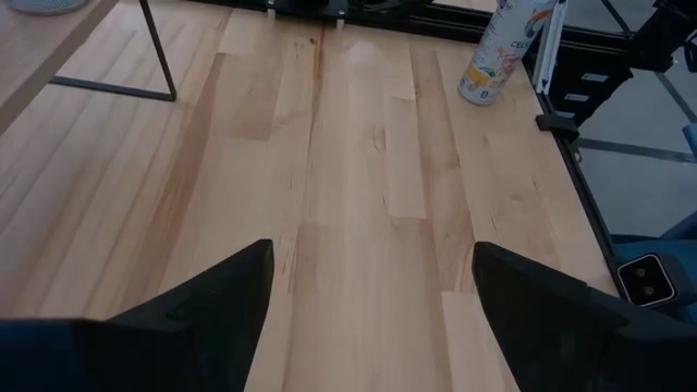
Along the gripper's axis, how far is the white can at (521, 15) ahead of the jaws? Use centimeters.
34.3 cm.
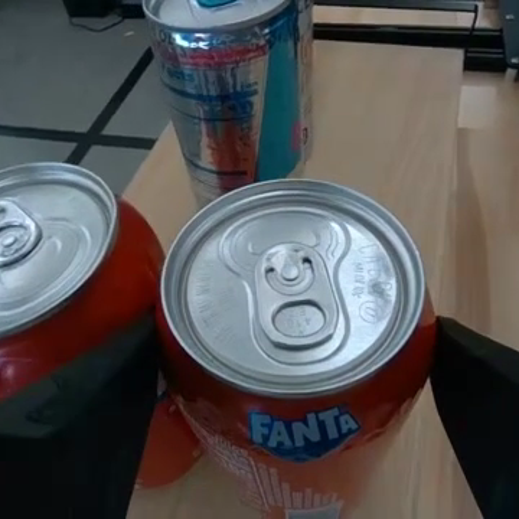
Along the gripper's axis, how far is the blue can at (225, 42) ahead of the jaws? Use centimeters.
6.4 cm.
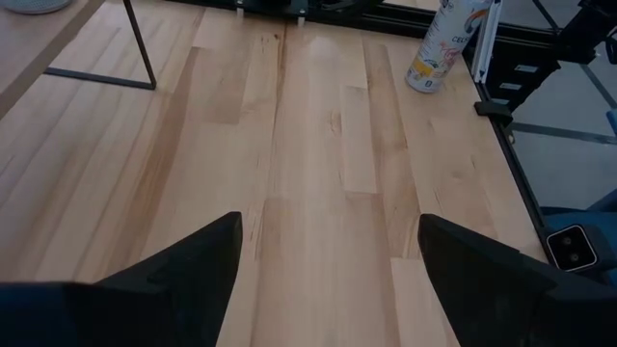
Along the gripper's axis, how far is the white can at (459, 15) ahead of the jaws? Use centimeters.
34.4 cm.
